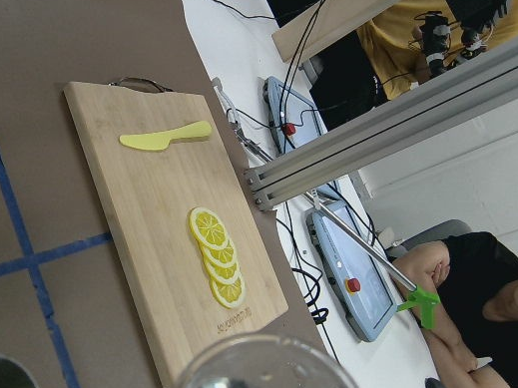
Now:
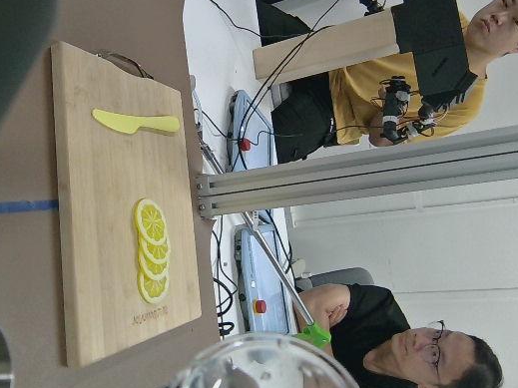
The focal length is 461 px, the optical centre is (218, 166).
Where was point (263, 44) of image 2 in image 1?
[280, 25]
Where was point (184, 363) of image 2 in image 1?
[285, 360]
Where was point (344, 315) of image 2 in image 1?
[448, 272]
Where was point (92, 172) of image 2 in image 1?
[135, 195]
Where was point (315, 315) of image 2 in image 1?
[416, 280]
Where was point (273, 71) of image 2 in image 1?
[297, 47]
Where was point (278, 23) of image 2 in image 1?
[290, 0]
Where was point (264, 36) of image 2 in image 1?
[279, 17]
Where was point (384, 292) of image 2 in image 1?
[485, 237]
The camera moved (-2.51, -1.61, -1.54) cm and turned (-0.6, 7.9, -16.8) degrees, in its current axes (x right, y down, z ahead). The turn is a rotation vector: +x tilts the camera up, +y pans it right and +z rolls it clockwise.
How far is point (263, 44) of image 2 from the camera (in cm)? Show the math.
In image 1: (280, 25)
Lens distortion: small
Corrected for the turn = (280, 25) rotated by (0.6, -7.9, 16.8) degrees = (255, 36)
Shift in x = 255 - 263 = -8 px, too small to triangulate
Depth: about 158.6 cm
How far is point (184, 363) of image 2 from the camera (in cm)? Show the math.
In image 1: (285, 360)
Lens distortion: small
Corrected for the turn = (285, 360) rotated by (0.6, -7.9, 16.8) degrees = (164, 356)
Shift in x = 164 - 184 = -20 px
Pixels from centre = 164 - 218 = -54 px
Depth = (focal length * move right - pixels from centre * move ahead) / shift = (461 * (-2.51) - (-54) * (-1.54)) / (-20) = (-1157.11 - 83.16) / (-20) = -1240.27 / (-20) = 62.0 cm
